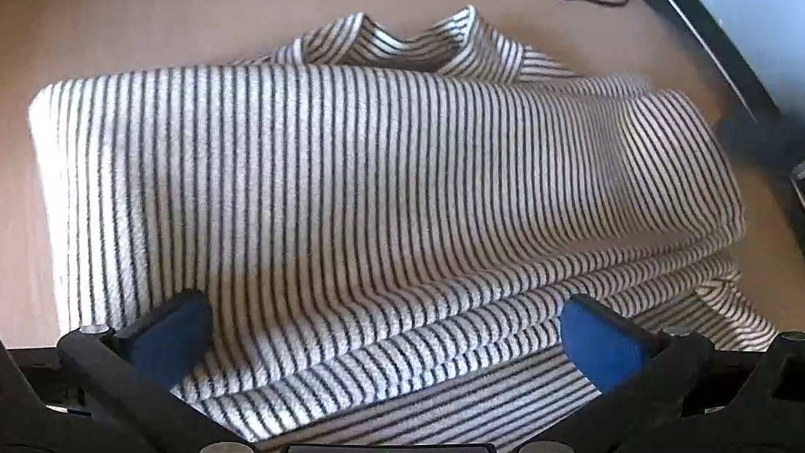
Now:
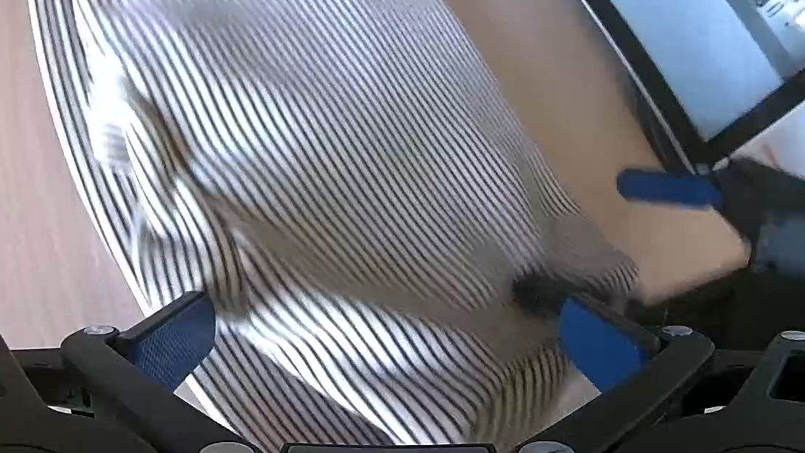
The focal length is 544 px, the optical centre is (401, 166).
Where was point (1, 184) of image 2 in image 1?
out of view
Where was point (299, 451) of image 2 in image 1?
on the gripper
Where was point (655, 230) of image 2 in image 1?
out of view
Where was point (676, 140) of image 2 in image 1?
out of view
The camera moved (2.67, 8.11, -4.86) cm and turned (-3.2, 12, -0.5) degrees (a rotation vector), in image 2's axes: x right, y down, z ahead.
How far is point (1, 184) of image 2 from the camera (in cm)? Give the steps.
Same point in image 1: out of view, so can't triangulate
Depth by eye ≈ 14.7 cm
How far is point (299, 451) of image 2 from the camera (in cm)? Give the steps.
Same point in image 1: it moves with the camera, so can't triangulate
Depth by eye ≈ 6.0 cm
